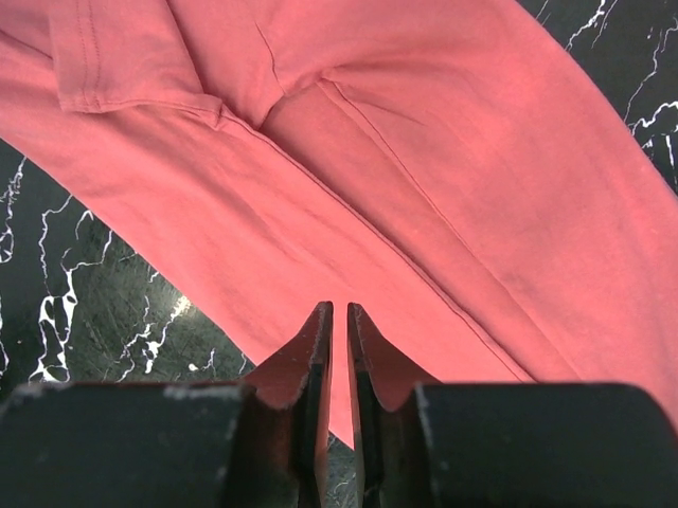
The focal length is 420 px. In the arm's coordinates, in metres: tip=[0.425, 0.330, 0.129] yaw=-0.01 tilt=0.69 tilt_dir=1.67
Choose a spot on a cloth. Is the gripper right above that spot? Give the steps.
Cloth: at (420, 164)
Going straight down, the gripper lands at: (357, 256)
Gap right in the picture ≈ 0.036 m
Gap up in the picture ≈ 0.055 m
Picture right, in the arm's axes = (cos(yaw), sin(yaw)) = (cos(-0.01), sin(-0.01)) = (1.000, -0.010)
Picture up, in the arm's axes = (-sin(yaw), cos(yaw)) = (0.010, 1.000)
Move = gap right * picture right + gap up * picture up = 0.036 * (1.000, -0.010) + 0.055 * (0.010, 1.000) = (0.037, 0.055) m
Goal = tip + move = (0.425, 0.330) + (0.037, 0.055) = (0.462, 0.385) m
Distance to move = sqrt(0.037^2 + 0.055^2) = 0.066 m
Lined up (within 0.02 m)? 0.066 >= 0.02, so no
